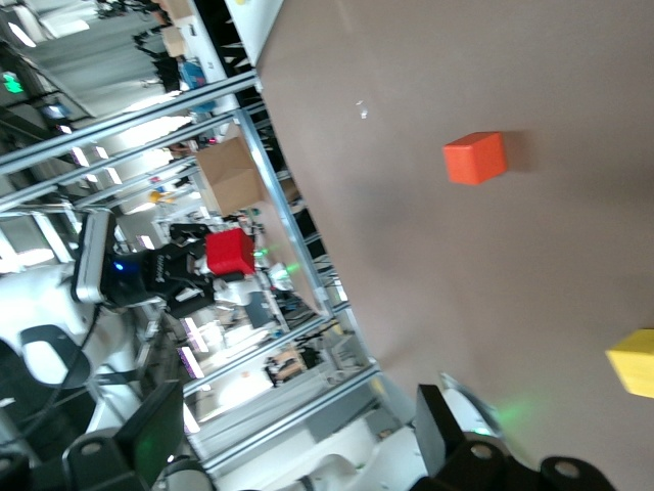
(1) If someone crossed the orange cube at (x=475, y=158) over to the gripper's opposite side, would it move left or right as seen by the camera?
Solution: left
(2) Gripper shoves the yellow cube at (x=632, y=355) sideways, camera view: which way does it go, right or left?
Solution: right
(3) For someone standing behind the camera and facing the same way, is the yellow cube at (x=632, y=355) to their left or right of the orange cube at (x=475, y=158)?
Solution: right
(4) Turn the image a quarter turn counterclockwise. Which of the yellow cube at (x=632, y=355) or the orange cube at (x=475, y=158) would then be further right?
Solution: the yellow cube
